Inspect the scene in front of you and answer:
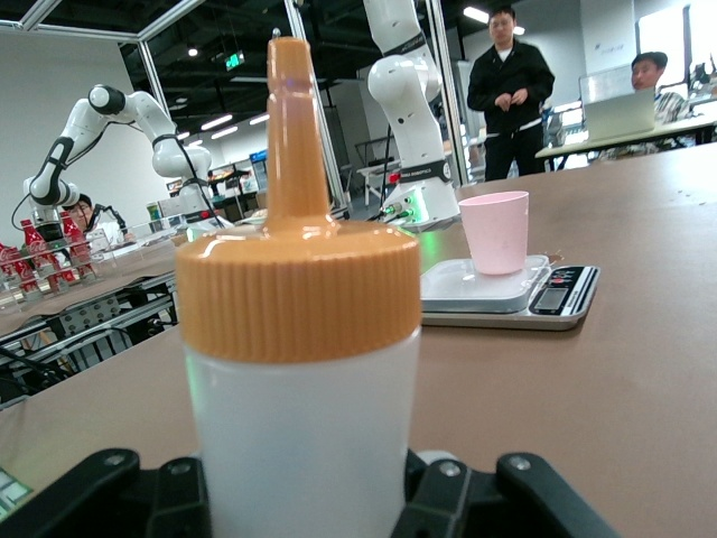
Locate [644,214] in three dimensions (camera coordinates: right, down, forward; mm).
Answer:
(479, -95, 726)

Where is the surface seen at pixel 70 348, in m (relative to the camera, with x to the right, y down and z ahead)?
(-0.803, 0.212, 1.183)

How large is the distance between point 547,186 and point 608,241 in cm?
66.7

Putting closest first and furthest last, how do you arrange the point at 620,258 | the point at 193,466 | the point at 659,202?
the point at 193,466 → the point at 620,258 → the point at 659,202

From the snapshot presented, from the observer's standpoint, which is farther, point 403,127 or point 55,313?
point 55,313

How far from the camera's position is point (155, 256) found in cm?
183.7

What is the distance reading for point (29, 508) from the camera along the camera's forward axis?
82 mm

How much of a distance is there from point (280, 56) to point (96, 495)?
0.100 meters

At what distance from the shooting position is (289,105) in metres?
0.090

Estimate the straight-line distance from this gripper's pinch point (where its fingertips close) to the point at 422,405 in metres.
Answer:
0.197

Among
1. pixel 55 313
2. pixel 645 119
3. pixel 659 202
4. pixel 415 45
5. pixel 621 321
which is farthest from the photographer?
pixel 645 119

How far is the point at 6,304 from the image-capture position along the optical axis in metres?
1.411

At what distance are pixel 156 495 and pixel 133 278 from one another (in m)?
1.456

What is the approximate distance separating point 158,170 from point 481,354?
4.926 feet

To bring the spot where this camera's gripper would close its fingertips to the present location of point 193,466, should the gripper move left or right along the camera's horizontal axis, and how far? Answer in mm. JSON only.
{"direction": "left", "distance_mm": 33}

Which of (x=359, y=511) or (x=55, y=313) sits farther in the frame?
(x=55, y=313)

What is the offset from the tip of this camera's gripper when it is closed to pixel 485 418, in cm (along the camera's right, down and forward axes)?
(10.1, 4.7, 14.9)

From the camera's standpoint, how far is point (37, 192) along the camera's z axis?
4.391 ft

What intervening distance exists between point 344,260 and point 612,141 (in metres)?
2.563

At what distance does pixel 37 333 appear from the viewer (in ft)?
3.649

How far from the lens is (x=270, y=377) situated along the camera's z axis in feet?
0.254

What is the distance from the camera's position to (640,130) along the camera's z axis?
2224mm

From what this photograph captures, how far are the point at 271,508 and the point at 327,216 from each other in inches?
2.38

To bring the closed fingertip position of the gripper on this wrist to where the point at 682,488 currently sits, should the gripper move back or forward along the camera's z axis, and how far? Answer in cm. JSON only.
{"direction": "forward", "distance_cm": 5.8}

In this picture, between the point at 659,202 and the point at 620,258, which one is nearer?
the point at 620,258

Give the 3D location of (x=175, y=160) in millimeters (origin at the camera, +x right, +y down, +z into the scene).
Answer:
(-670, -396, 1553)

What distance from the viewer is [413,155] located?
1023 mm
